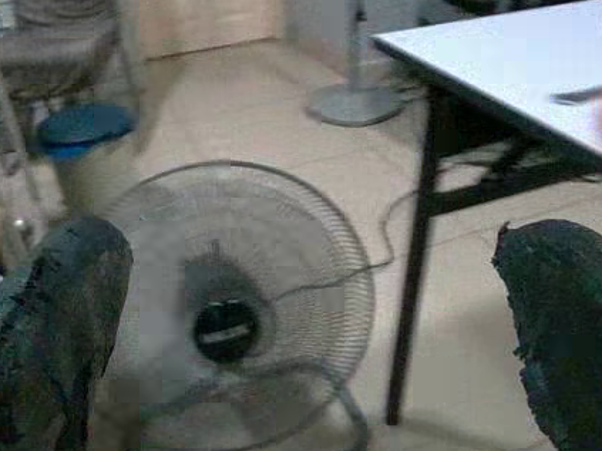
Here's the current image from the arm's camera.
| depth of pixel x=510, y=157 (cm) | 76 |
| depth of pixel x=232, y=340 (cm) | 79 |
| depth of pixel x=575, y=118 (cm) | 49 |
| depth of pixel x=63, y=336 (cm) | 7 |
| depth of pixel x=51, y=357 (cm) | 7 |
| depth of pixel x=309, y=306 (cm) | 84 |
